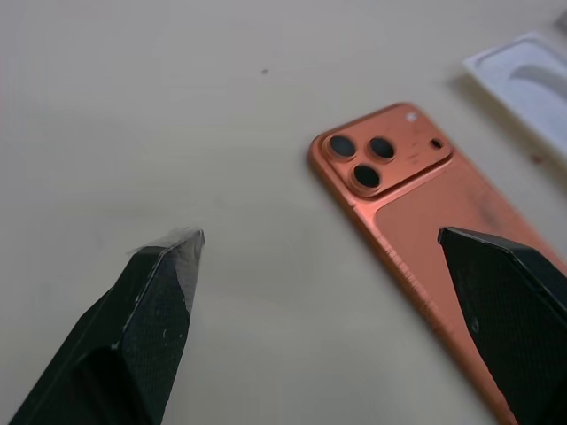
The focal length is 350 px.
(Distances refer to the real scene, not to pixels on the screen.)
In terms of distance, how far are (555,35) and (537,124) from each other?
121 mm

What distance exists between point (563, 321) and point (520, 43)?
0.858ft

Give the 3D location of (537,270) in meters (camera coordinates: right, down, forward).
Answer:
(0.049, 0.011, 0.066)

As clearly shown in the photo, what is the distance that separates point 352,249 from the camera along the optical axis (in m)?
0.158

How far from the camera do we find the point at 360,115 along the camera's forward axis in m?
0.200

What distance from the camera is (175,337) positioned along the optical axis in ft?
0.256

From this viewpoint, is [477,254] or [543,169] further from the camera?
[543,169]

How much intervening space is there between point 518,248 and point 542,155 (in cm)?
17.7

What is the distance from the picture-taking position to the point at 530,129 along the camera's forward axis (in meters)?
0.204

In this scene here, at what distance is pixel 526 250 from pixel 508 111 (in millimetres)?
180

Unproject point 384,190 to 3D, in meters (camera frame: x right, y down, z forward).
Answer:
(0.045, -0.010, 0.156)

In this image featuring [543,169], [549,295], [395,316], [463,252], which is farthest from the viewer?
[543,169]

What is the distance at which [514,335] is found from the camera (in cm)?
6.8

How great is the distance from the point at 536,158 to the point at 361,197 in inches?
5.16

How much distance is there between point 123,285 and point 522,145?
0.762 ft

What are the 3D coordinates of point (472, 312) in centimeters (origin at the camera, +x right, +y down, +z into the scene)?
(4.6, 2.4, 8.4)

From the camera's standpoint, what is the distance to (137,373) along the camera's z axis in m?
0.061

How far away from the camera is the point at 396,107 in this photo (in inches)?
7.09

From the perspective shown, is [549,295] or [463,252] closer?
[549,295]

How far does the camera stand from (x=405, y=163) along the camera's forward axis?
16.3 centimetres

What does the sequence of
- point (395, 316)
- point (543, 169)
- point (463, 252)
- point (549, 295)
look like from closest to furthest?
1. point (549, 295)
2. point (463, 252)
3. point (395, 316)
4. point (543, 169)

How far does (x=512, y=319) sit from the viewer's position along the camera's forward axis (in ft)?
0.225

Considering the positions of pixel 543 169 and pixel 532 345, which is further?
pixel 543 169
